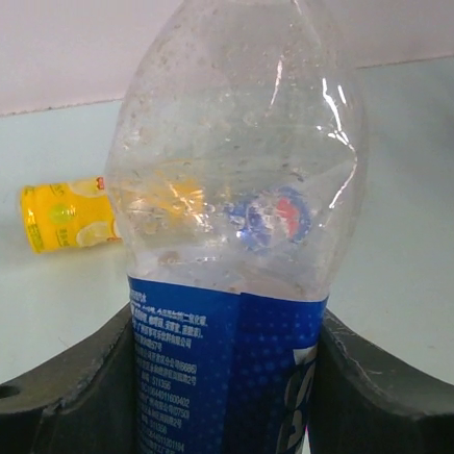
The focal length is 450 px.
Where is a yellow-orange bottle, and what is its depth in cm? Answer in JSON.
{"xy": [68, 216], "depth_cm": 41.2}
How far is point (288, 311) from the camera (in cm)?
9.6
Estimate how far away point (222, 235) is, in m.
0.100
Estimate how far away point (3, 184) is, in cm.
52.7
